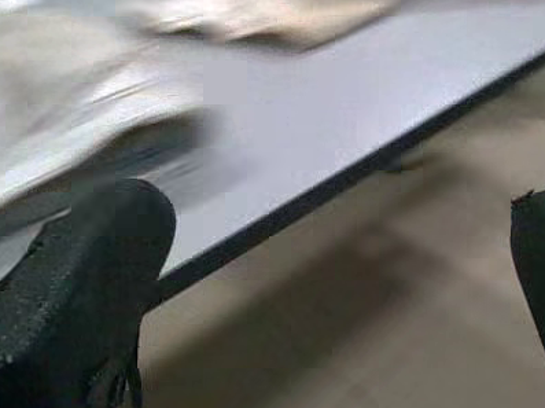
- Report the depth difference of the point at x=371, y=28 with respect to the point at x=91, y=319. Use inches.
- 16.3 inches.
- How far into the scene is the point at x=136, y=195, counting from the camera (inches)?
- 3.6 inches.
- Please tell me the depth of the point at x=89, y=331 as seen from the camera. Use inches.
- 2.8 inches.
